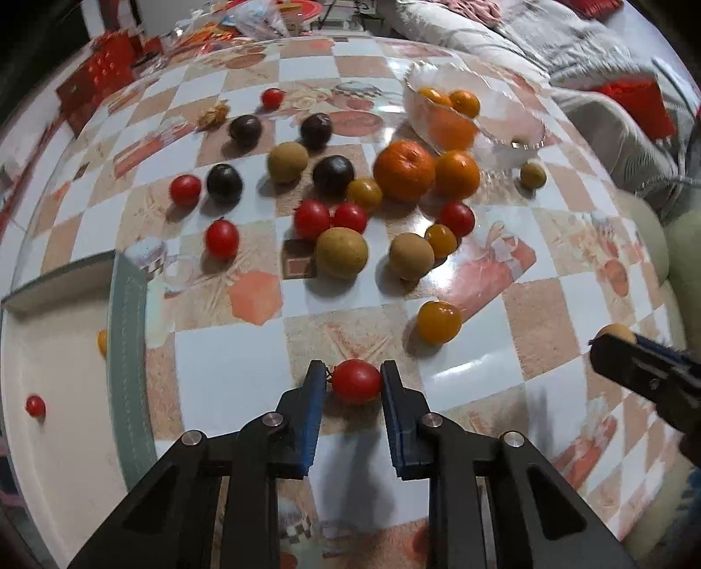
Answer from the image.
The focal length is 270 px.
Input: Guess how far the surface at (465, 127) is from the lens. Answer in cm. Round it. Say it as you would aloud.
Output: fourteen centimetres
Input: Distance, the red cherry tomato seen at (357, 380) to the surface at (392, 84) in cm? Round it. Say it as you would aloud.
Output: twenty-nine centimetres
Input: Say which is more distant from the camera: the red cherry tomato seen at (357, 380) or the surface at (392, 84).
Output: the surface at (392, 84)
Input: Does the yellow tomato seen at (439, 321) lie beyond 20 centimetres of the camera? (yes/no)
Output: no
